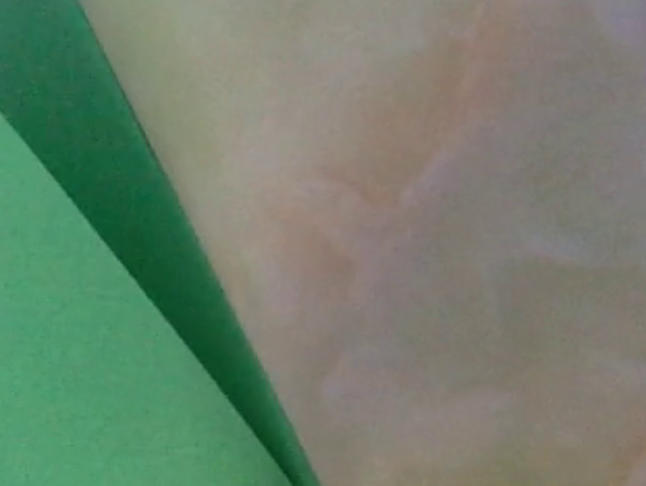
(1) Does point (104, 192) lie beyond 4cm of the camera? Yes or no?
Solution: Yes
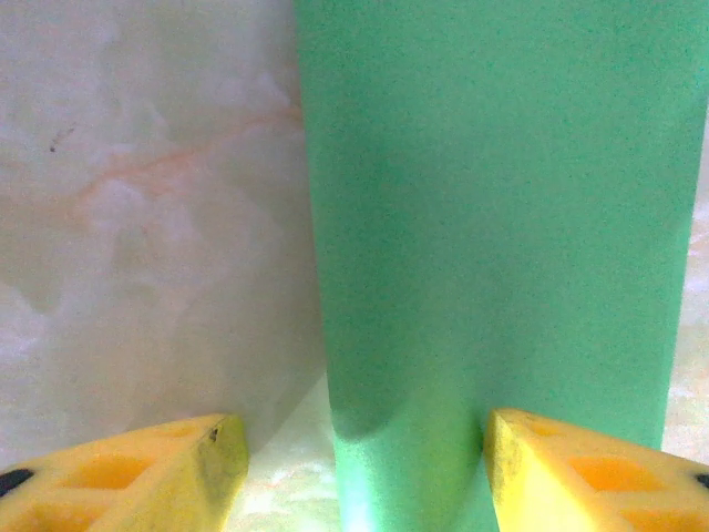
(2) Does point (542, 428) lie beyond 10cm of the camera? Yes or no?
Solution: No
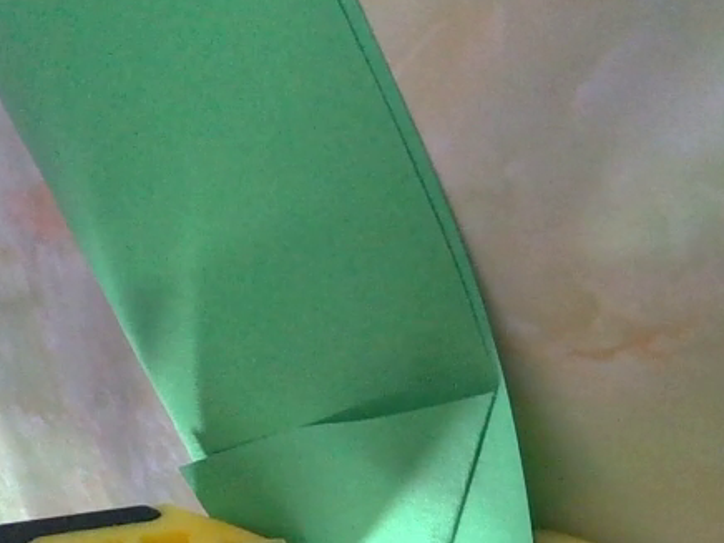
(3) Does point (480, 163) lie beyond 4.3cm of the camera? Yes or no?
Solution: Yes
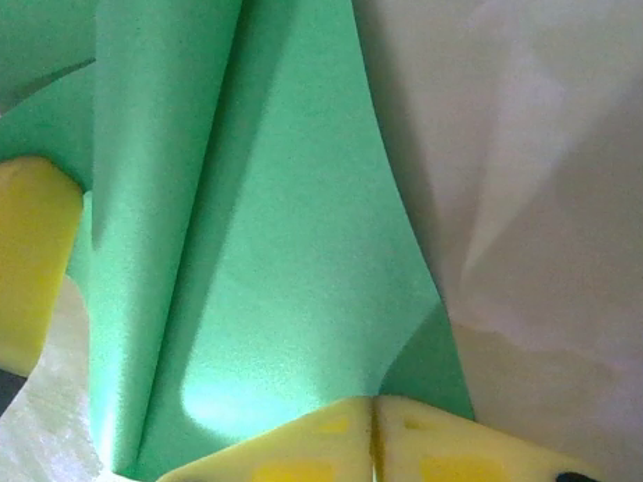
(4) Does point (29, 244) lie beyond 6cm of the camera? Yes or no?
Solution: Yes
